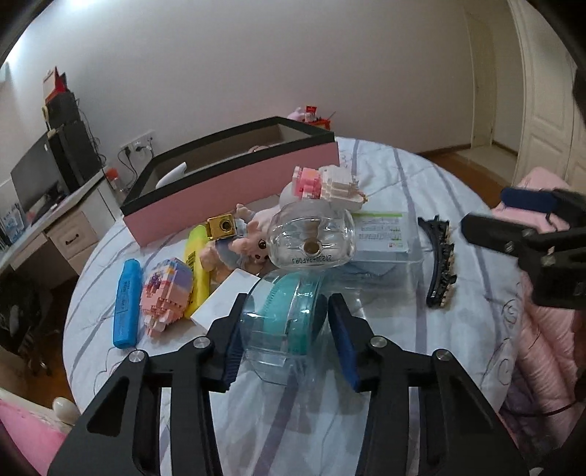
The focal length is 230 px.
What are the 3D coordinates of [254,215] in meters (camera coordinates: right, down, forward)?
(-0.024, -0.019, 0.165)

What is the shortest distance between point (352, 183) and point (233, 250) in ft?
0.314

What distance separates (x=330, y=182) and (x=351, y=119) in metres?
1.662

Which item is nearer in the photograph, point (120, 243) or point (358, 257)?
point (358, 257)

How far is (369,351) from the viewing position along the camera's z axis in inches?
2.80

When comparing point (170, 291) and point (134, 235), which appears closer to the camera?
point (170, 291)

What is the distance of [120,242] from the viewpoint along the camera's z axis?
0.251 m

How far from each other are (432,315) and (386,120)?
1964 millimetres

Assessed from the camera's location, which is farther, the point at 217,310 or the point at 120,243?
the point at 120,243

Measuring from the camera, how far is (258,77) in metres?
1.111

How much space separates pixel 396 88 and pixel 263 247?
80.38 inches

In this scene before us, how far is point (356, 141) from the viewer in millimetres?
374

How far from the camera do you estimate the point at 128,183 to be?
1.149 metres

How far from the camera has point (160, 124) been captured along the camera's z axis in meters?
1.065

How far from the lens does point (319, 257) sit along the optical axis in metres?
0.112

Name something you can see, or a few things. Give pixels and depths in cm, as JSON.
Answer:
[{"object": "teal disc", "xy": [289, 311], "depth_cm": 9.3}]

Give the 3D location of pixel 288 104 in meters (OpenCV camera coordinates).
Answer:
(0.005, -0.888, 1.283)

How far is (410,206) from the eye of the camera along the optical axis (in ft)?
0.656
